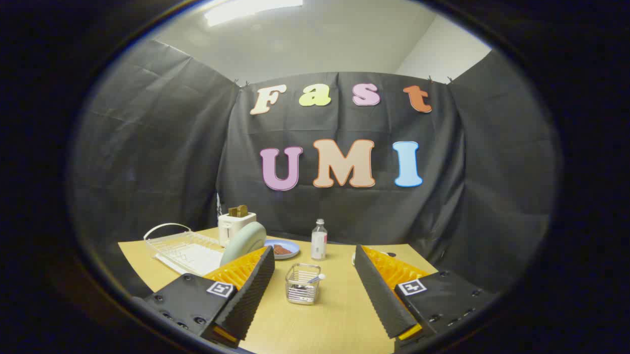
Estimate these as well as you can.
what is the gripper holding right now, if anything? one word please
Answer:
nothing
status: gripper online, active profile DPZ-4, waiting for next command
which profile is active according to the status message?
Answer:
profile DPZ-4
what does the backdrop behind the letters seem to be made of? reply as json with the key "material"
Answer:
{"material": "fabric"}
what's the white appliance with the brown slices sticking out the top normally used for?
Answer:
toasting bread
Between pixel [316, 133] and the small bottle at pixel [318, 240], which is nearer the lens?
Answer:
The small bottle at pixel [318, 240]
